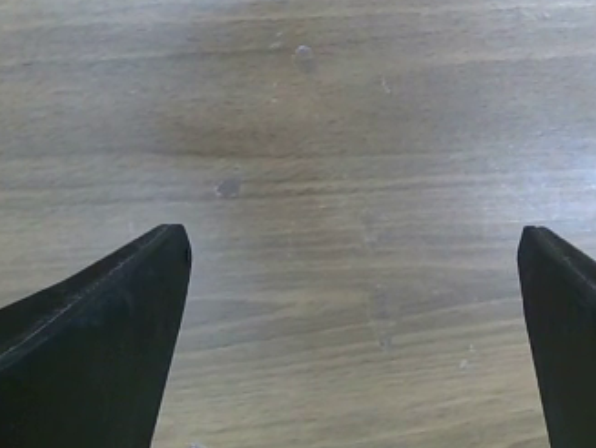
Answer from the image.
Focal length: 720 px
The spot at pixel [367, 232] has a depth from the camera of 25 centimetres.
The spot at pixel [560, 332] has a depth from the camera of 12 centimetres.
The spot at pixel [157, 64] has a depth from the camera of 23 centimetres.
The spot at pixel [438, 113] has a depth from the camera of 24 centimetres.
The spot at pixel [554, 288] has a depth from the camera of 12 centimetres.
